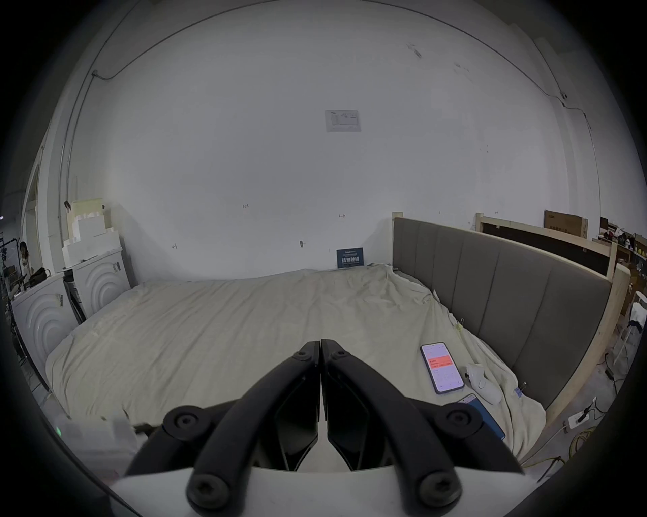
Query: Does the camera see the surface at (392,173) at a greater distance than the surface at (270,299)? True or false?
Result: true
Query: Guess how far the surface at (283,149) is from the lens. Roughly is fine.
Result: 1054 millimetres
Query: From this vantage point, how far off is the surface at (238,257)? Roughly is fine.
Result: 1210 millimetres
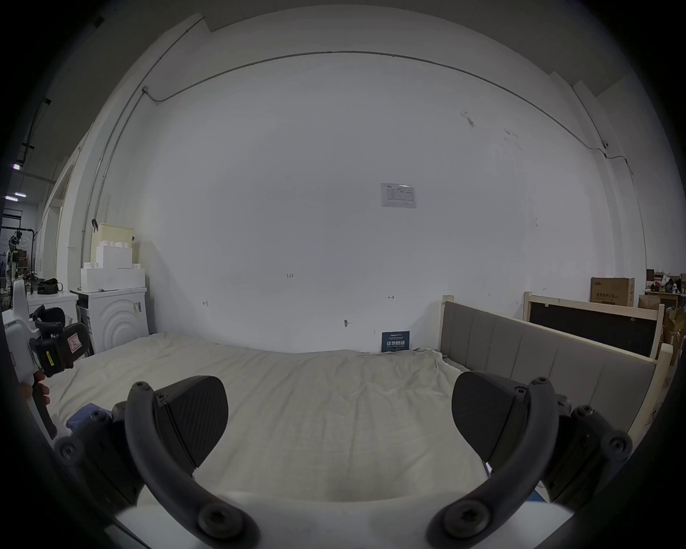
Query: Guess how far the surface at (324,313) is from the lens. Roughly is fine.
Result: 1196 millimetres
Query: From this vantage point, how far off is the surface at (296,300)? Roughly is fine.
Result: 1196 millimetres
